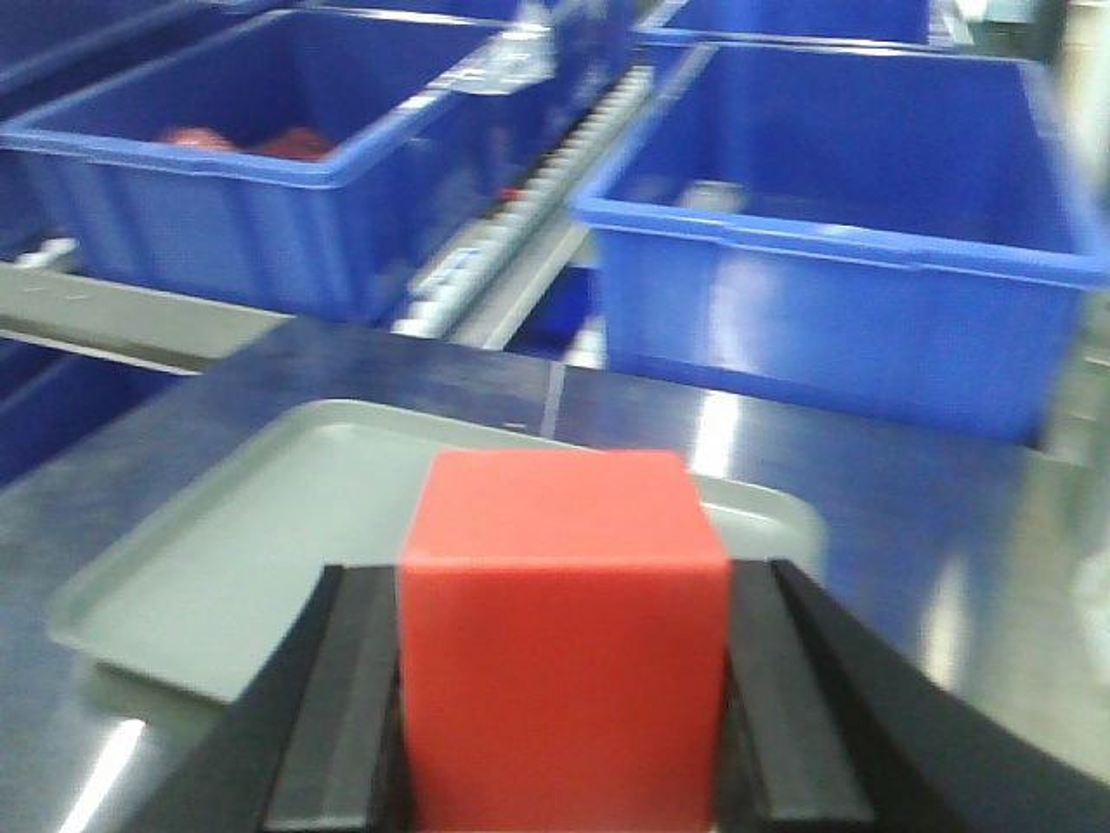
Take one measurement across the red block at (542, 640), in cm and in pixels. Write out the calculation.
True span ≈ 3.4 cm
Endpoints: (400, 639), (723, 642)
Span in the image = √((723 − 400)² + (642 − 639)²) = 323 px
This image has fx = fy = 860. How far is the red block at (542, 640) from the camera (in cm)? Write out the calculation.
Depth = focal length × true span / span in the image = 860 × 3.4 / 323 = 9.1 cm
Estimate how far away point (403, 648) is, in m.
0.090
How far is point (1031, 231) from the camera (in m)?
0.688
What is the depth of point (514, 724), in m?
0.081
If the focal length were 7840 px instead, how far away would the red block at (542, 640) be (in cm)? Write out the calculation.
Depth = focal length × true span / span in the image = 7840 × 3.4 / 323 = 82.5 cm
